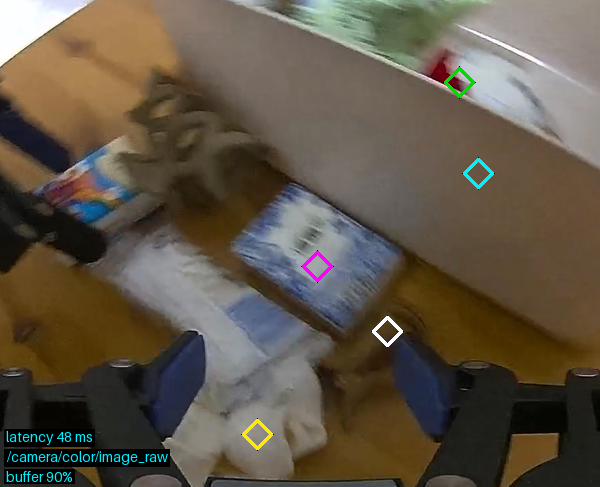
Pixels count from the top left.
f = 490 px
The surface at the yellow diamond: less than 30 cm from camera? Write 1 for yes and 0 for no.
1
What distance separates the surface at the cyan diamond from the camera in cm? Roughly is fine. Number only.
17
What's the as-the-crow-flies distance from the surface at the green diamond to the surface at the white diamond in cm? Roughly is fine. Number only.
14
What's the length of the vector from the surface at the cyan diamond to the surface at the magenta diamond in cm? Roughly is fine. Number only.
9
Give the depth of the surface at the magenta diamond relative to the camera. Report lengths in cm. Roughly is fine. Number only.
23
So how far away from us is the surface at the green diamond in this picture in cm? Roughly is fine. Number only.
25
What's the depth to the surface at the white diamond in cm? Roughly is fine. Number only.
23
